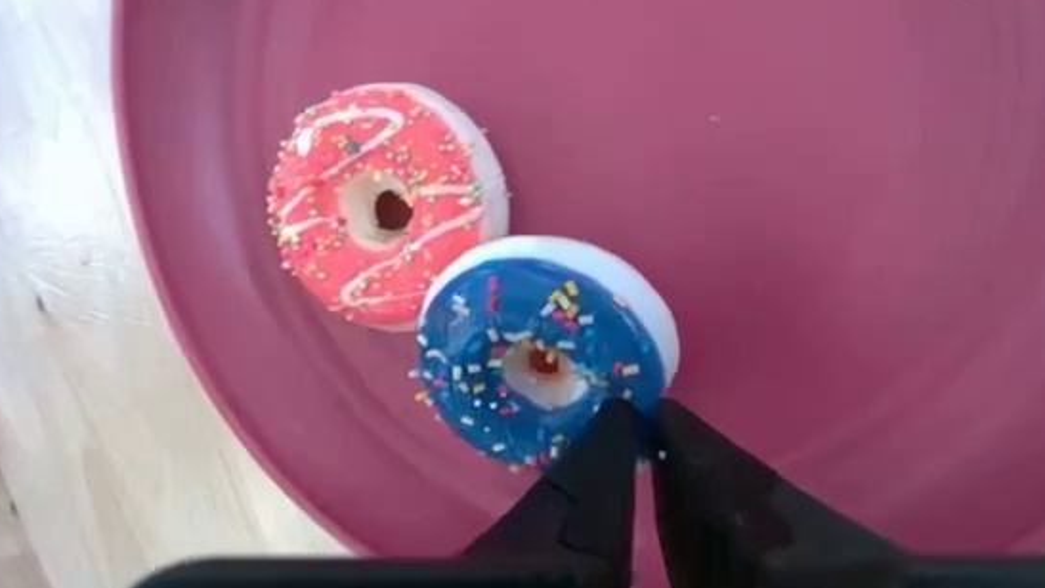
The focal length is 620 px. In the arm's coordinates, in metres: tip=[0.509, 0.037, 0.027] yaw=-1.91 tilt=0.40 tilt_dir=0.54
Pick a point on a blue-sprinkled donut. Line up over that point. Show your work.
Blue-sprinkled donut: at (547, 336)
Going straight down, the gripper lands at: (664, 409)
Error right in the picture ≈ -0.015 m
Error up in the picture ≈ 0.019 m
Picture right, in the arm's axes = (cos(yaw), sin(yaw)) = (cos(-1.91), sin(-1.91)) = (-0.333, -0.943)
Picture up, in the arm's axes = (-sin(yaw), cos(yaw)) = (0.943, -0.333)
Move = error right × picture right + error up × picture up = -0.015 × (-0.333, -0.943) + 0.019 × (0.943, -0.333) = (0.023, 0.008) m
Goal = tip + move = (0.509, 0.037) + (0.023, 0.008) = (0.532, 0.045) m
Length of the move = √(0.023² + 0.008²) = 0.024 m
Lined up already (within 0.02 m)? 0.024 ≥ 0.02, so no
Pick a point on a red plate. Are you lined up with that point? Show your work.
Red plate: at (877, 165)
Going straight down, the gripper lands at: (664, 409)
Error right in the picture ≈ 0.039 m
Error up in the picture ≈ 0.049 m
Picture right, in the arm's axes = (cos(yaw), sin(yaw)) = (cos(-1.91), sin(-1.91)) = (-0.333, -0.943)
Picture up, in the arm's axes = (-sin(yaw), cos(yaw)) = (0.943, -0.333)
Move = error right × picture right + error up × picture up = 0.039 × (-0.333, -0.943) + 0.049 × (0.943, -0.333) = (0.033, -0.053) m
Goal = tip + move = (0.509, 0.037) + (0.033, -0.053) = (0.542, -0.016) m
Length of the move = √(0.033² + (-0.053)²) = 0.062 m
Lined up (within 0.02 m)? 0.062 ≥ 0.02, so no
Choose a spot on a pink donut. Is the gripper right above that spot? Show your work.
Pink donut: at (384, 184)
Going straight down, the gripper lands at: (664, 409)
Error right in the picture ≈ -0.054 m
Error up in the picture ≈ 0.047 m
Picture right, in the arm's axes = (cos(yaw), sin(yaw)) = (cos(-1.91), sin(-1.91)) = (-0.333, -0.943)
Picture up, in the arm's axes = (-sin(yaw), cos(yaw)) = (0.943, -0.333)
Move = error right × picture right + error up × picture up = -0.054 × (-0.333, -0.943) + 0.047 × (0.943, -0.333) = (0.062, 0.035) m
Goal = tip + move = (0.509, 0.037) + (0.062, 0.035) = (0.571, 0.072) m
Length of the move = √(0.062² + 0.035²) = 0.071 m
Lined up (within 0.02 m)? 0.071 ≥ 0.02, so no
